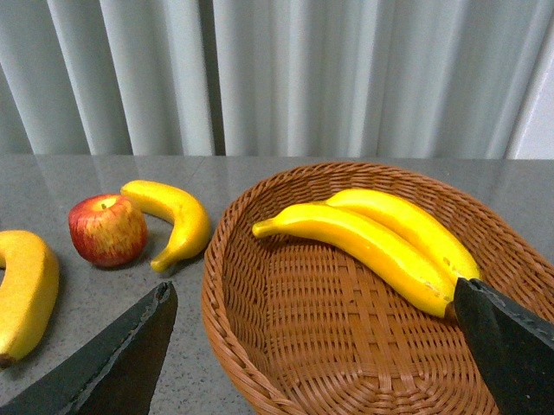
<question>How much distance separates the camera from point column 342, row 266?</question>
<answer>about 34.3 cm</answer>
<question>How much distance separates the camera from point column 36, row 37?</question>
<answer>about 56.9 cm</answer>
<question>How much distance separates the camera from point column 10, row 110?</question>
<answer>about 62.9 cm</answer>
